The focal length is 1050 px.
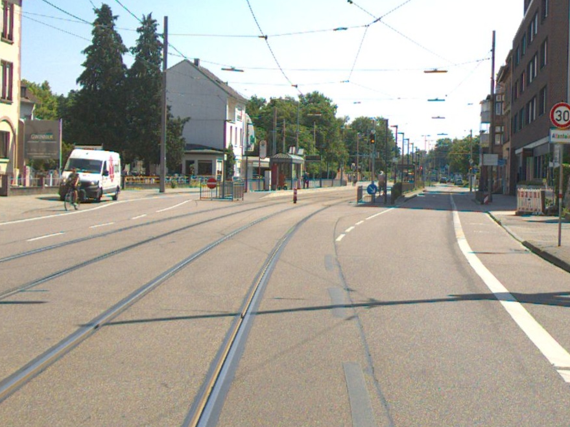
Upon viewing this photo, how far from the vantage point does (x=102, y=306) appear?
1228cm

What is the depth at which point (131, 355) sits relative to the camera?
9.06 metres

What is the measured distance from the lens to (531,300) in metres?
13.5

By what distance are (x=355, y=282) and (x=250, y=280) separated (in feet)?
5.23

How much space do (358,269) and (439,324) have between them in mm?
6525

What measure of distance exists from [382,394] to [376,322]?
12.1 feet

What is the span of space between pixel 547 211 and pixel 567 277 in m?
29.5

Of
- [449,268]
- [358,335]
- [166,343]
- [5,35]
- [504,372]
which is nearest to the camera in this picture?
[504,372]

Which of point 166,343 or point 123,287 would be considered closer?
point 166,343

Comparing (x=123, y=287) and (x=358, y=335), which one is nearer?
(x=358, y=335)

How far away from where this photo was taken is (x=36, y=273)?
16059 mm

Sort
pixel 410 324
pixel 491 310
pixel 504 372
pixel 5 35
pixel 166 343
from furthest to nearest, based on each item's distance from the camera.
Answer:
pixel 5 35 → pixel 491 310 → pixel 410 324 → pixel 166 343 → pixel 504 372

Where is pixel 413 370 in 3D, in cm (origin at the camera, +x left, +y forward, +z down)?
(-102, 827, 119)

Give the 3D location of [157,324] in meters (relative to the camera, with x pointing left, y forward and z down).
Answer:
(1.29, 10.90, 1.07)

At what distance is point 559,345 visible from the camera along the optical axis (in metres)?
9.84

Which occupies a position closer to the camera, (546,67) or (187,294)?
(187,294)

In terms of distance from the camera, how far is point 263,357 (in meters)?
8.83

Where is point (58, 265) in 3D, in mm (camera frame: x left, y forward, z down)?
(3645, 17481, 791)

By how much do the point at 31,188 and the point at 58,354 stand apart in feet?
165

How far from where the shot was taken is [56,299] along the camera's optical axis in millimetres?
12721

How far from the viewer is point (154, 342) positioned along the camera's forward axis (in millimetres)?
9650

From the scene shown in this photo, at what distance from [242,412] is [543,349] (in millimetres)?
4128

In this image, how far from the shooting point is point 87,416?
22.0 ft
